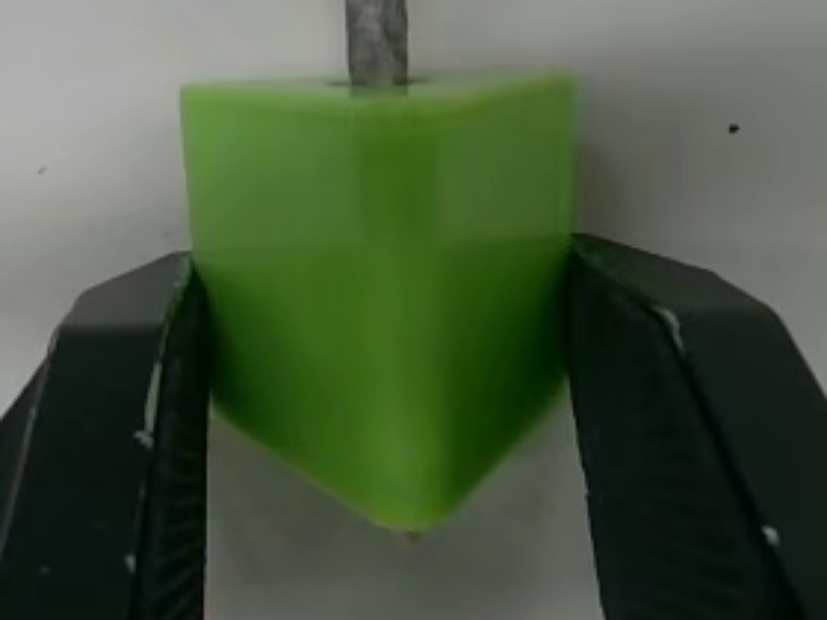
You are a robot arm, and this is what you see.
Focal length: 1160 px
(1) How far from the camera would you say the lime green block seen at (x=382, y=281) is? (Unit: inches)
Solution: 3.1 in
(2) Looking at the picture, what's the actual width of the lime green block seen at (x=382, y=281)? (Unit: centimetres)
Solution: 2.7 cm
